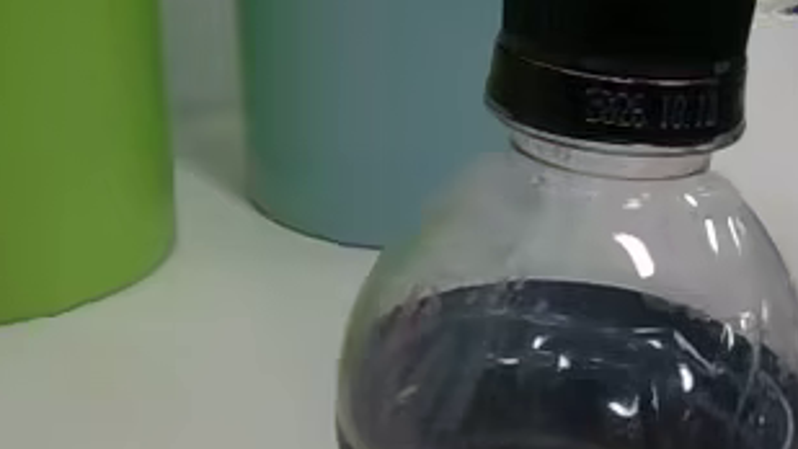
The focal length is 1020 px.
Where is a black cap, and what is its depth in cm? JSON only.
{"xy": [610, 27], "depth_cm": 10.8}
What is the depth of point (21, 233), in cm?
36.1
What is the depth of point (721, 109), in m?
0.118
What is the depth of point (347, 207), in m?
0.446
